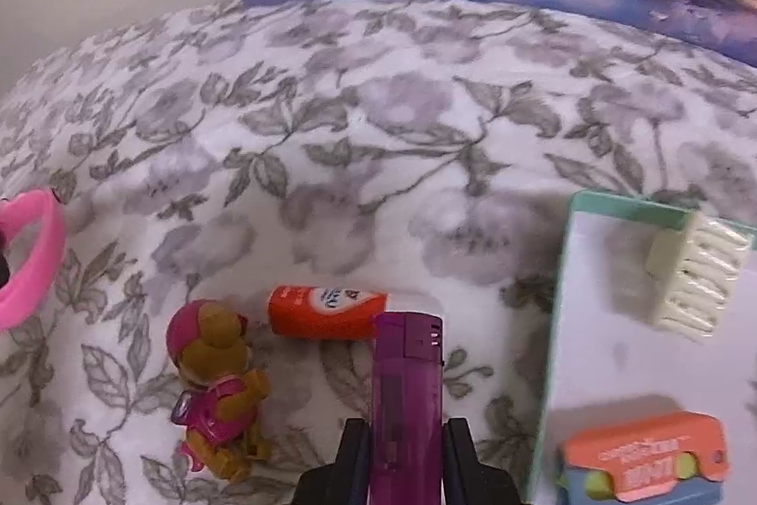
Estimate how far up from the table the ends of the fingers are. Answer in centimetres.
5.4

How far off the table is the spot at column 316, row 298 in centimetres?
2.0

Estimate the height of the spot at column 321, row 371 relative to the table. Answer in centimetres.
0.0

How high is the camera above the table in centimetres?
18.6

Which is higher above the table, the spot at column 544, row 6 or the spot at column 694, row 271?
spot at column 694, row 271

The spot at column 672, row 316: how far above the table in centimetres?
2.9

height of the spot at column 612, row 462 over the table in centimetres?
2.4

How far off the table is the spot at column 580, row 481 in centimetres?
2.2

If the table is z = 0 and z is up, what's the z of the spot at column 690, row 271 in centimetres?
4.3

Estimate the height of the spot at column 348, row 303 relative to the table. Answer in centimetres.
1.9

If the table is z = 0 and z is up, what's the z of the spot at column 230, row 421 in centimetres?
2.1

